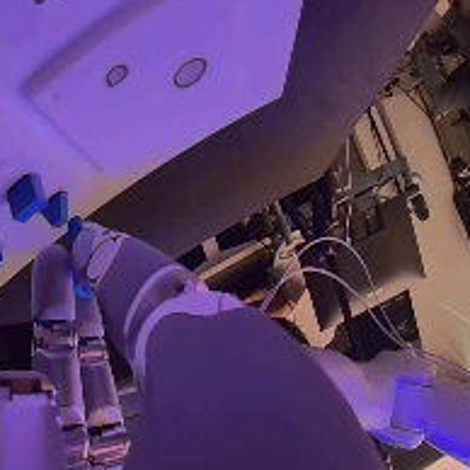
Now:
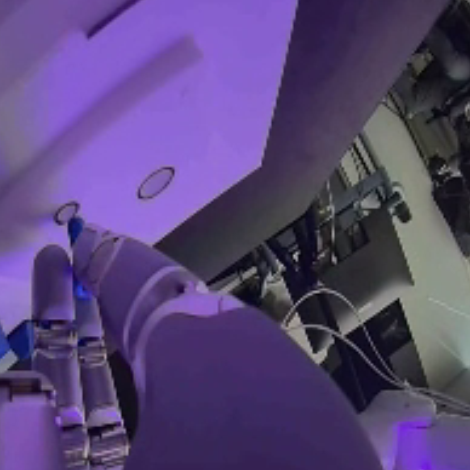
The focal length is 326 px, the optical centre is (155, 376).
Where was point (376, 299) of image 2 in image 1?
[386, 285]
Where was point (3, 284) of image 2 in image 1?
[53, 138]
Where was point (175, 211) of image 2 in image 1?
[202, 119]
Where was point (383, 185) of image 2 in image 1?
[403, 174]
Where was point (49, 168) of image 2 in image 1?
[112, 26]
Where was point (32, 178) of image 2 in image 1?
[98, 31]
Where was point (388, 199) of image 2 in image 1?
[407, 190]
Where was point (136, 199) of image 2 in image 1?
[173, 86]
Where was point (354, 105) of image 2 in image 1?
[370, 59]
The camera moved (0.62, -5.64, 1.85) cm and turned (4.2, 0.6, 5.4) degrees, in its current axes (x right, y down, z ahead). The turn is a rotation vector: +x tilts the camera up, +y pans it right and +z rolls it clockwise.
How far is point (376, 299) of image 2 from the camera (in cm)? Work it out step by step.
In image 1: (386, 285)
Lens distortion: too large to triangulate
Estimated depth ≈ 134.6 cm
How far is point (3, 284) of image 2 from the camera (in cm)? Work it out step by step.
In image 1: (53, 138)
Lens distortion: too large to triangulate
Estimated depth ≈ 15.7 cm
